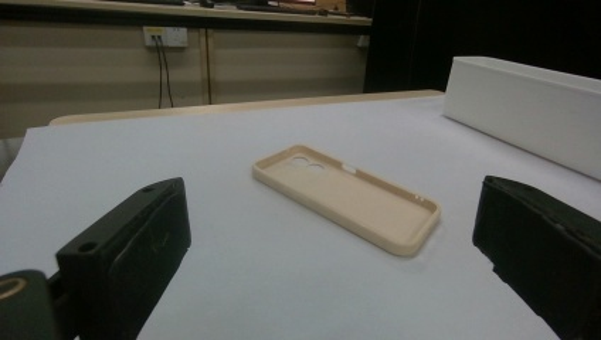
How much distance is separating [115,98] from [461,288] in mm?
1492

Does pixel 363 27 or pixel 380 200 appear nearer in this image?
pixel 380 200

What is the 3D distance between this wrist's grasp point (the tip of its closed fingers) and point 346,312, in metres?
0.104

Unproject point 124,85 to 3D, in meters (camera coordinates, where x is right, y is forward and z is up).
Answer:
(-0.760, 1.313, 0.364)

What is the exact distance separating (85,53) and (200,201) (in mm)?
1301

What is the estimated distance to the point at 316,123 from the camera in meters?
0.442

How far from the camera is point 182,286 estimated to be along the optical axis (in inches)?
7.39

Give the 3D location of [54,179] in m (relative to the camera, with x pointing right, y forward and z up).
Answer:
(-0.220, 0.272, -0.008)

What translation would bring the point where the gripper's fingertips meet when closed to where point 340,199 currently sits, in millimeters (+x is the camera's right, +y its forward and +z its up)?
(27, 170, -19)

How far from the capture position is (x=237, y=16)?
1.156 metres

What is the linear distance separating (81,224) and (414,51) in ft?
4.749

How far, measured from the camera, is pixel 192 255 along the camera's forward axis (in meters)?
0.210

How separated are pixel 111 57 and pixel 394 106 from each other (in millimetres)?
1223

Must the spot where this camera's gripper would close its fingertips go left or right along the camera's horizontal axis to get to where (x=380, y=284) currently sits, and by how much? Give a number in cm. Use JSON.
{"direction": "right", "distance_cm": 4.3}

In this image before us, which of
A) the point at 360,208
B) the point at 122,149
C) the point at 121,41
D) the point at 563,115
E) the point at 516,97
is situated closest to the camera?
the point at 360,208

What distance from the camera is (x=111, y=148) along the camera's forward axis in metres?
0.328

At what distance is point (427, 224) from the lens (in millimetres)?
249

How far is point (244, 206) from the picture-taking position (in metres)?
0.263

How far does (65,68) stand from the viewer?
1.193 meters

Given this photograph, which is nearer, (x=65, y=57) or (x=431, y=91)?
(x=431, y=91)

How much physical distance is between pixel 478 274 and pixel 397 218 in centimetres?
7.1

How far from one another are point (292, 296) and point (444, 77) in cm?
136.4

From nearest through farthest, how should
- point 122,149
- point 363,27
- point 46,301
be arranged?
point 46,301, point 122,149, point 363,27

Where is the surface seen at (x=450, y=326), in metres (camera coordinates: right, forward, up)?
(0.087, 0.179, -0.091)

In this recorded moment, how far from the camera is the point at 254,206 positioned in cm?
26.4

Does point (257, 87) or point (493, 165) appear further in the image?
point (257, 87)

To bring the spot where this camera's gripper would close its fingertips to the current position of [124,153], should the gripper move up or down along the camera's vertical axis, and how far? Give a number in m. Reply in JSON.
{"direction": "up", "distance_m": 0.025}
